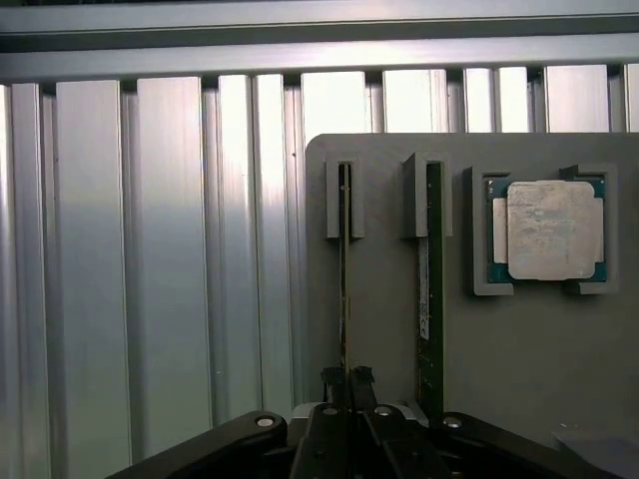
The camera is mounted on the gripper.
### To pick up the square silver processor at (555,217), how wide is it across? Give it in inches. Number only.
1.7

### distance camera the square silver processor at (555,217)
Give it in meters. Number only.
0.168

